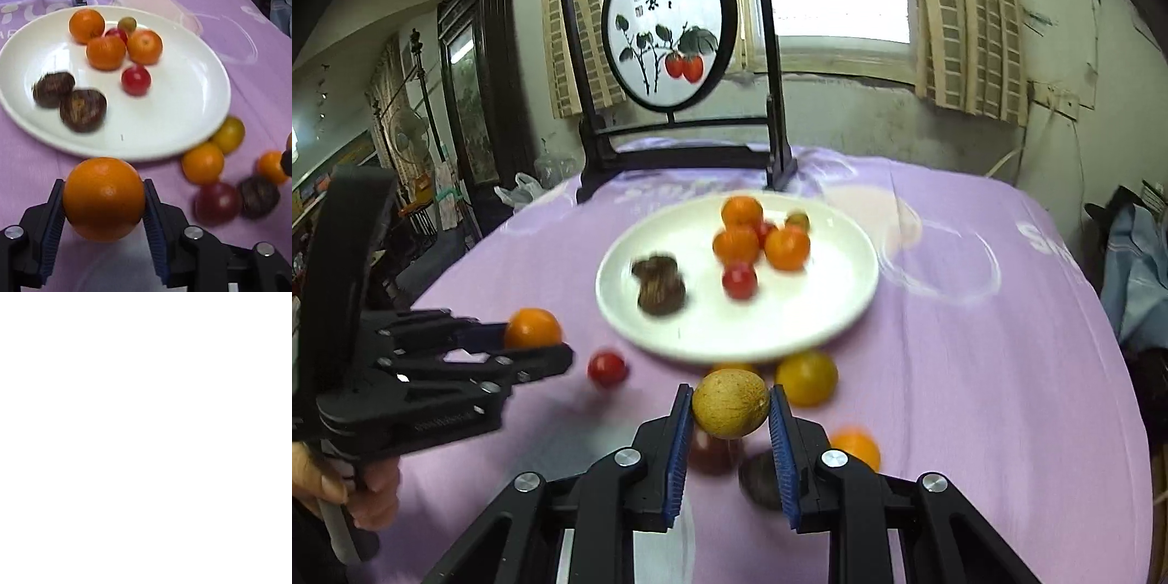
| the point at (230, 262) distance from viewpoint | 7.5 centimetres |
| depth at the dark red plum at (217, 203) | 17.7 centimetres |
| straight-line distance the wrinkled brown fruit at (259, 197) to the white plate at (170, 119) | 11.6 centimetres |
| the cherry tomato at (136, 79) to the point at (38, 274) dist | 20.6 centimetres |
| spatial distance the dark red plum at (217, 203) to the point at (113, 137) | 10.6 centimetres |
| the white plate at (170, 119)/the wrinkled brown fruit at (259, 197) closer to camera | the wrinkled brown fruit |
